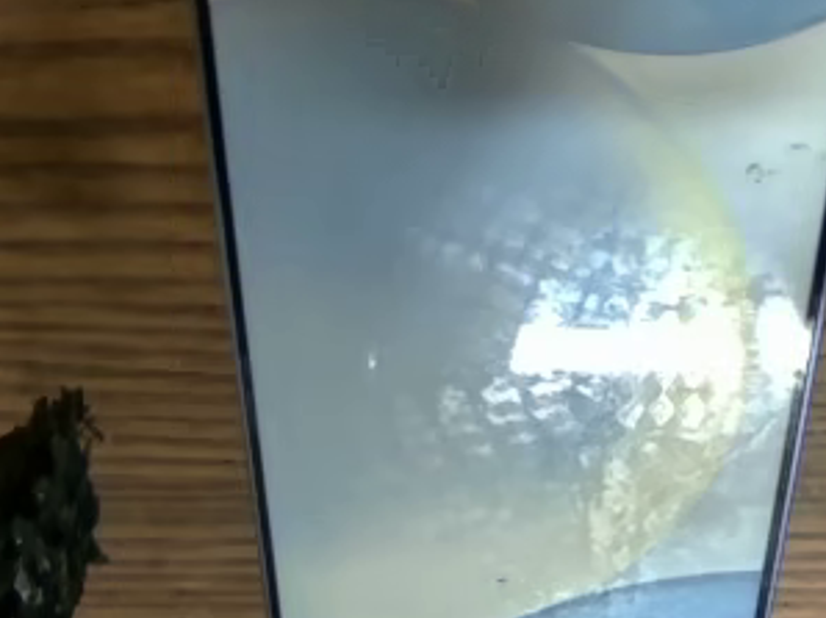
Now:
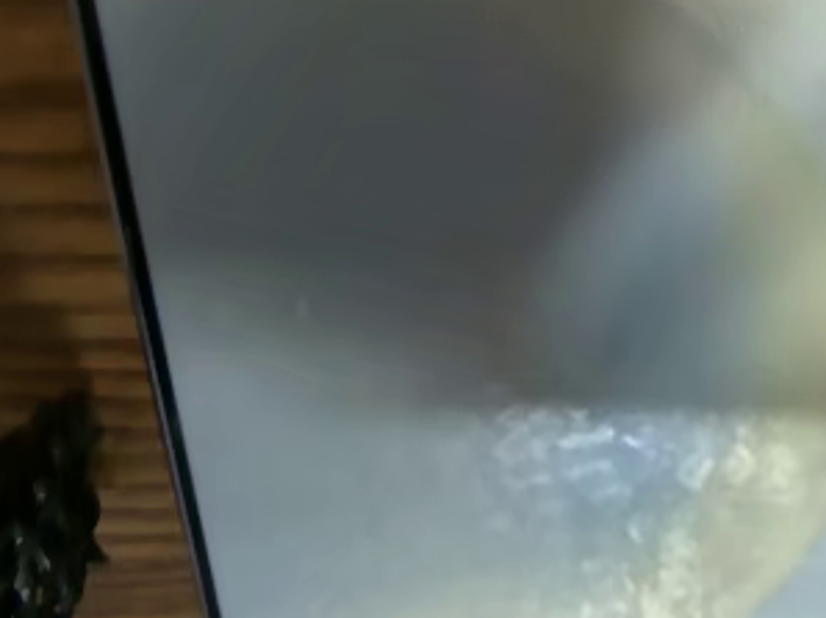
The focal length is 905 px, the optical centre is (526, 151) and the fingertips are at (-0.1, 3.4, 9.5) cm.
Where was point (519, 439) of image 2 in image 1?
[501, 386]
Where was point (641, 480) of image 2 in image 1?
[590, 419]
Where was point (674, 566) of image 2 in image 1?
[614, 488]
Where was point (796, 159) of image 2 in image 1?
[703, 187]
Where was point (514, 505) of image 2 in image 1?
[495, 437]
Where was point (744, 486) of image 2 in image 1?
[666, 426]
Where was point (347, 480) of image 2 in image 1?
[373, 416]
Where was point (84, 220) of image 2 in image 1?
[186, 215]
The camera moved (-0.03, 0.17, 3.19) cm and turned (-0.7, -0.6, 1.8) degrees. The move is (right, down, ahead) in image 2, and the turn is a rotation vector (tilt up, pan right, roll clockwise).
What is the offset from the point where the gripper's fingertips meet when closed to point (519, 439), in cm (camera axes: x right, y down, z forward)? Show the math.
In image 1: (501, 386)
Lens distortion: small
With the camera's turn undone = (501, 386) rotated by (0.7, 0.6, -1.8) degrees = (518, 375)
Shift in y = 375 - 439 = -64 px
Pixels from centre = 375 - 151 = 224 px
Depth = (focal length * move down - pixels from centre * move ahead) / shift = (905 * 0.17 - 224 * 3.19) / (-64) = (153.85 - 714.56) / (-64) = -560.71 / (-64) = 8.8 cm
Right of the camera = (x - centre x) * depth / focal length = (519 - 526) * 8.8 / 905 = -0.1 cm
Down from the camera = (y - centre y) * depth / focal length = (439 - 151) * 8.8 / 905 = 2.8 cm
Offset = (right, down, depth) - fingertips = (-0.1, 2.8, 8.8) - (-0.1, 3.4, 9.5) = (0.0, -0.6, -0.7) cm
Is that point where the fingertips would close? yes
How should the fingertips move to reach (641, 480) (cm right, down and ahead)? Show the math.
In image 1: (590, 419)
Lens distortion: small
With the camera's turn undone = (590, 419) rotated by (0.7, 0.6, -1.8) degrees = (607, 405)
Shift in y = 405 - 480 = -75 px
Pixels from centre = 405 - 151 = 254 px
Depth = (focal length * move down - pixels from centre * move ahead) / shift = (905 * 0.17 - 254 * 3.19) / (-75) = (153.85 - 810.26) / (-75) = -656.41 / (-75) = 8.8 cm
Right of the camera = (x - centre x) * depth / focal length = (641 - 526) * 8.8 / 905 = 1.1 cm
Down from the camera = (y - centre y) * depth / focal length = (480 - 151) * 8.8 / 905 = 3.2 cm
Offset = (right, down, depth) - fingertips = (1.1, 3.2, 8.8) - (-0.1, 3.4, 9.5) = (1.2, -0.2, -0.7) cm
Is that point where the fingertips would close? yes
